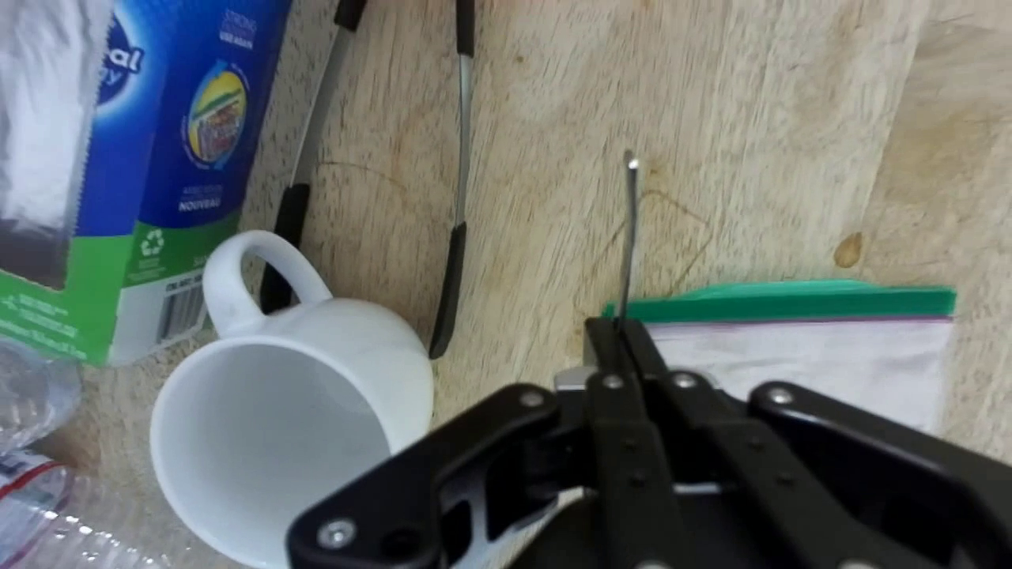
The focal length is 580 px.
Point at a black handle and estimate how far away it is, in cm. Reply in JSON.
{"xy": [458, 238], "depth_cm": 28.9}
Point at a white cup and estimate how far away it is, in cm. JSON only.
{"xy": [296, 400], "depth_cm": 28.6}
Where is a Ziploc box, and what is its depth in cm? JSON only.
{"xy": [114, 307], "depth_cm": 23.9}
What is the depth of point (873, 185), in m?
0.274
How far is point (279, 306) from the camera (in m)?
0.298
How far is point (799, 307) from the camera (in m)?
0.288
